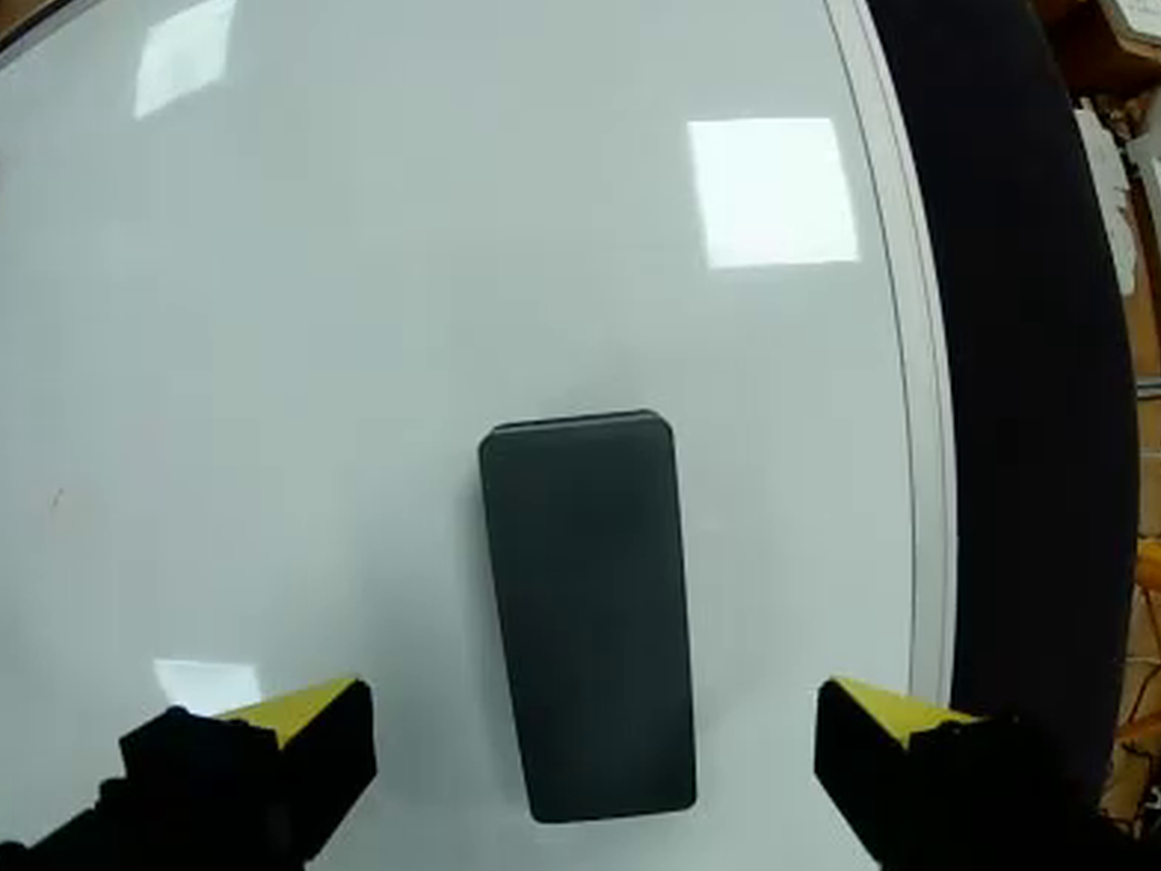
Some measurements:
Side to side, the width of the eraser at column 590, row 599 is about 4.6 centimeters.
